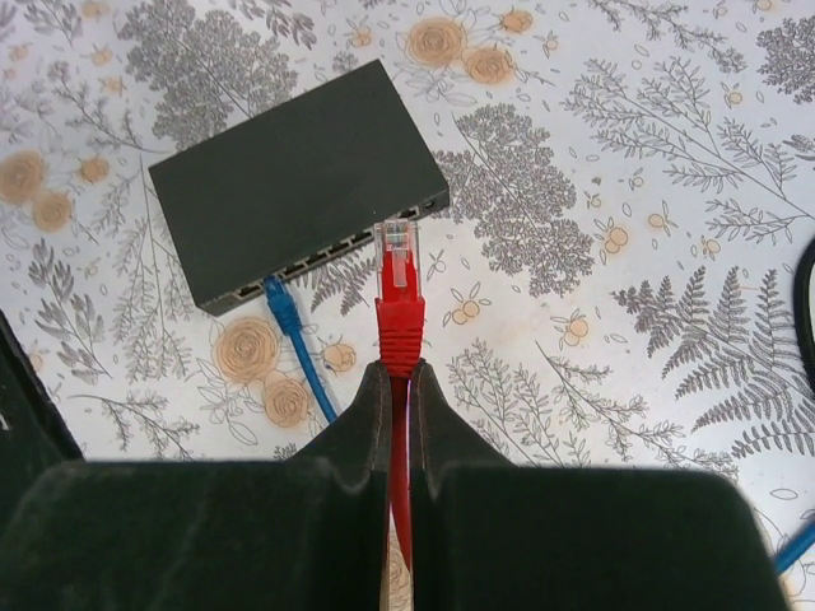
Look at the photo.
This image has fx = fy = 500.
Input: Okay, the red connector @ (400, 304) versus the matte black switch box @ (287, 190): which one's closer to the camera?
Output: The red connector.
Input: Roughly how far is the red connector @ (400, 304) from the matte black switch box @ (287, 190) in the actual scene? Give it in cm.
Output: About 18.4 centimeters.
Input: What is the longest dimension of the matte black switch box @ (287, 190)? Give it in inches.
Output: About 6.2 inches.
